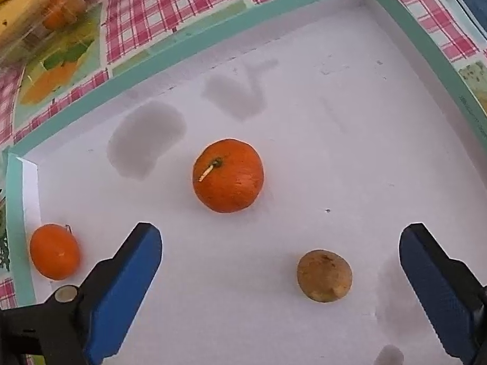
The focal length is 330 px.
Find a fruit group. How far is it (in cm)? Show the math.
Pixel: (228, 177)
Edges: (217, 141), (238, 210)
Apparent span = sqrt((238 - 217)^2 + (210 - 141)^2) = 72 px
Physical span: about 3.2 cm
Distance from the camera = focal length * physical span / apparent span = 330 * 3.2 / 72 = 14.7 cm
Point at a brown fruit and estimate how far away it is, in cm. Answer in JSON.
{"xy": [325, 277], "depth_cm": 12.2}
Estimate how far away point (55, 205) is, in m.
0.18
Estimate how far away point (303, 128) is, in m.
0.17
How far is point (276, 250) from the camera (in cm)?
14.7
